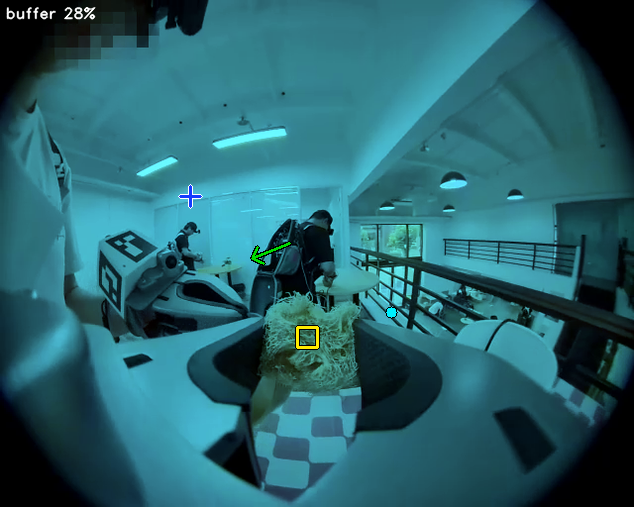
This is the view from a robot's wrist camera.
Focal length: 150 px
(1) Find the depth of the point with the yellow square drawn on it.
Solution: About 0.2 ft.
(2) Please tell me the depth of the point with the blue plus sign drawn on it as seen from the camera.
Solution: Estimated at 10.6 ft.
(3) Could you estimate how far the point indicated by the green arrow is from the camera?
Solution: It's about 11.3 ft away.
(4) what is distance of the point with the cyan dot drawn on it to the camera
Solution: 5.9 ft from the camera.
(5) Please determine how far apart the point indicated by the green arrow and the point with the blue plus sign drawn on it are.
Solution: I get 8.0 ft.
